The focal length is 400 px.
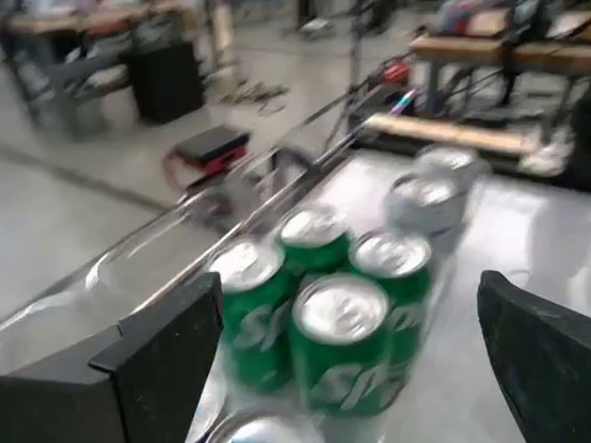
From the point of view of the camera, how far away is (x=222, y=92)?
12.898 ft

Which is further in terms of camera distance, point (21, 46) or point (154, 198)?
point (21, 46)

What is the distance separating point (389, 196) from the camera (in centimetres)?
35.5

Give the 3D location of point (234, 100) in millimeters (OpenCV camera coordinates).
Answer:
(-567, -1139, 3785)

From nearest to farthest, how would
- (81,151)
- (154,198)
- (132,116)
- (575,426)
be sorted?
(575,426)
(154,198)
(81,151)
(132,116)

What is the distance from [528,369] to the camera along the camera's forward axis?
8.0 cm

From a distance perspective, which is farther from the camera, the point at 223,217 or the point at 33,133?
the point at 33,133

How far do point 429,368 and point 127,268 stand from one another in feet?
0.911

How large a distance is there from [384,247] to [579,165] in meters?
0.460

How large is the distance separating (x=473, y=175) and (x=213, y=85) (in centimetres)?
409.9

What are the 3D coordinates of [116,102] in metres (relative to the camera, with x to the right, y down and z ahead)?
(-1.728, -1.149, 3.938)

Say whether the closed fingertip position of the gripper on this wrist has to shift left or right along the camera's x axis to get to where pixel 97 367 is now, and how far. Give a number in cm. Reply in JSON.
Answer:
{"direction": "left", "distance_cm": 4.5}

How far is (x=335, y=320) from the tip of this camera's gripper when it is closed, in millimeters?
133

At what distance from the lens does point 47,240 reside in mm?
2105

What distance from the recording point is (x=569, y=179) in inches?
22.26

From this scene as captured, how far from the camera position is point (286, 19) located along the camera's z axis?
5534 mm

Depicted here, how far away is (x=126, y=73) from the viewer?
131.70 inches

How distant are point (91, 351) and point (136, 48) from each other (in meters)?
3.716

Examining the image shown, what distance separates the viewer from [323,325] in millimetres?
233

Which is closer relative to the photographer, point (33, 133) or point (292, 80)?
point (33, 133)

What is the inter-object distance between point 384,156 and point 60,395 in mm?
679

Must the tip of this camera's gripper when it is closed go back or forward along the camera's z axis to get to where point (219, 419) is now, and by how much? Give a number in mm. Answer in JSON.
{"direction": "forward", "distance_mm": 69}

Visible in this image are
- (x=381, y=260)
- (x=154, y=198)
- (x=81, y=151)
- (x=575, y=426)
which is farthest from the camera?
(x=81, y=151)

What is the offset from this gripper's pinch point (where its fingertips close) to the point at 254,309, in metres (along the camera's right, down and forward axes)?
(-0.043, 0.039, 0.160)

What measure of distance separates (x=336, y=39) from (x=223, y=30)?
58.00 inches

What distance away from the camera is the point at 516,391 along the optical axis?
0.084 meters

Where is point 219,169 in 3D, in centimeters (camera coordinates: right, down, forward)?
(-39.6, -27.6, 213.0)
